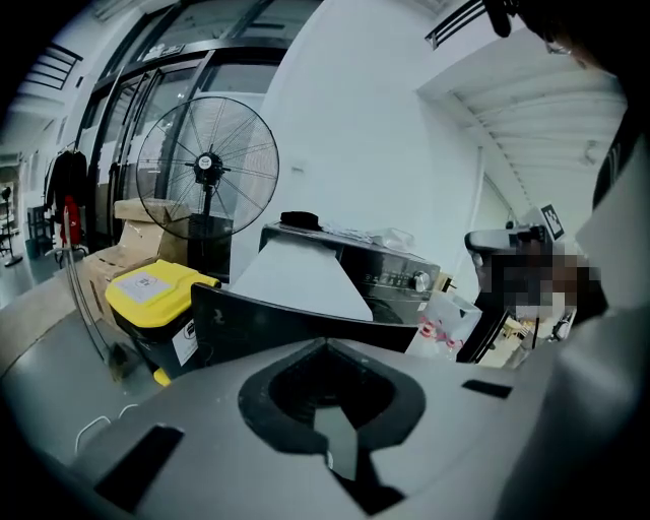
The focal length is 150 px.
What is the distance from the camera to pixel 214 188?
0.748 metres

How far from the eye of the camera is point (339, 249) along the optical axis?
39.1 centimetres

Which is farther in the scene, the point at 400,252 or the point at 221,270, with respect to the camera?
the point at 221,270

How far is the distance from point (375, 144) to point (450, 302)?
152.4 centimetres

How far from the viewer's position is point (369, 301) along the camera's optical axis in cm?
43.4

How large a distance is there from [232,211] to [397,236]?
0.972 metres

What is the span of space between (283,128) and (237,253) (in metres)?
0.988

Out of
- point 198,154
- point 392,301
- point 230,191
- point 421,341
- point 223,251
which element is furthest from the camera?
point 223,251

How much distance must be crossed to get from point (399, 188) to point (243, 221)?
48.39 inches

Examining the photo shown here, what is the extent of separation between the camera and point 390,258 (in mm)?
417

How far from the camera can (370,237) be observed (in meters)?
0.634

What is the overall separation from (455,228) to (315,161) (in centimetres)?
161.3

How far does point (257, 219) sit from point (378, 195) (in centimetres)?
94.9

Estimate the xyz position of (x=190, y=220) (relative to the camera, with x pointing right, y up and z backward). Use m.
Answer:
(-1.096, 0.332, -1.004)

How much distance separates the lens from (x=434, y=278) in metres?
0.478

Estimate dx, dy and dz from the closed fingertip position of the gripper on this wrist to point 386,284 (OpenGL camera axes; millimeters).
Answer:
(177, -17, -323)

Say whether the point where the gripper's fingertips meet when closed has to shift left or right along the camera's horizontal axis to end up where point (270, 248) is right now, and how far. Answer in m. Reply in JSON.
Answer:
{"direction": "left", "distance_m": 0.122}

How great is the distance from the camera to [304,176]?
101.4 centimetres

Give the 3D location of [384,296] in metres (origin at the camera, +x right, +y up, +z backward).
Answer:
(0.183, -0.106, -0.441)

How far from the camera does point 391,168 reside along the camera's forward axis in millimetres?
1086

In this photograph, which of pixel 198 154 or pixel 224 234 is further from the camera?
pixel 224 234

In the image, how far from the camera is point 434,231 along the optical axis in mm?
1326

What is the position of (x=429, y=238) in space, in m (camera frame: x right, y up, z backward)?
(1.039, 0.228, -1.336)

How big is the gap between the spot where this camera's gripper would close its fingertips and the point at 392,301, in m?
0.408

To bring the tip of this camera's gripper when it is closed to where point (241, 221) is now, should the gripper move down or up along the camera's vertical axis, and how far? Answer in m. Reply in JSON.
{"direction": "up", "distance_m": 0.304}

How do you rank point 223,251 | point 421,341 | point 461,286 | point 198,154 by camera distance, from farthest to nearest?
point 461,286, point 223,251, point 421,341, point 198,154

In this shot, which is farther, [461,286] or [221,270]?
[461,286]
